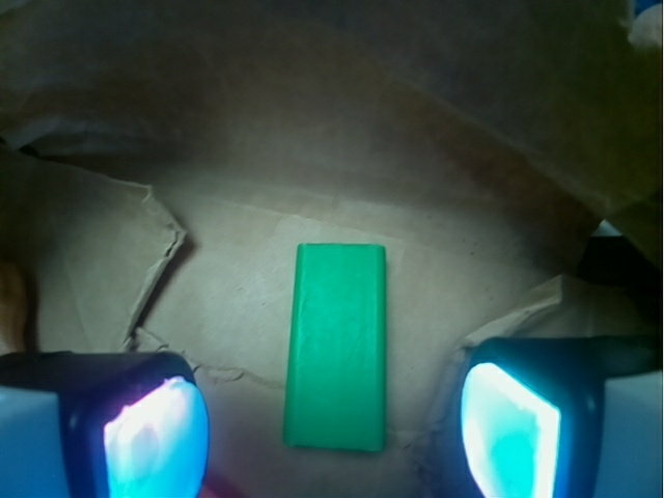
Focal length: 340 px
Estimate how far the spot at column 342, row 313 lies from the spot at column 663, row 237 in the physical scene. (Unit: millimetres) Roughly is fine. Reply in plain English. The segment joining the spot at column 663, row 237 and the spot at column 342, row 313 has a length of 81 mm.
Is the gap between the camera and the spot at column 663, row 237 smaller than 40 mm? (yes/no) no
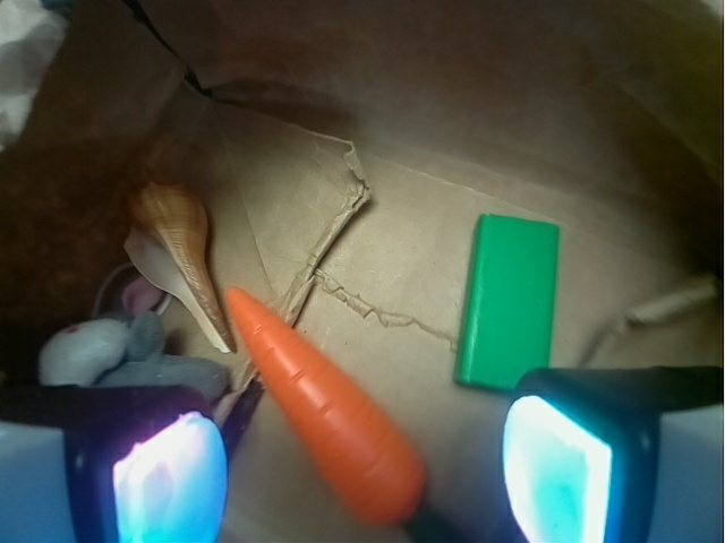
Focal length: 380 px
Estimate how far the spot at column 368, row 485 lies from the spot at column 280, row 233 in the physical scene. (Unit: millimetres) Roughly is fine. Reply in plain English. The segment joining the spot at column 280, row 233 and the spot at column 368, row 485 has a length of 103 mm.
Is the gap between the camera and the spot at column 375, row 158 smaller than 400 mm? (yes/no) yes
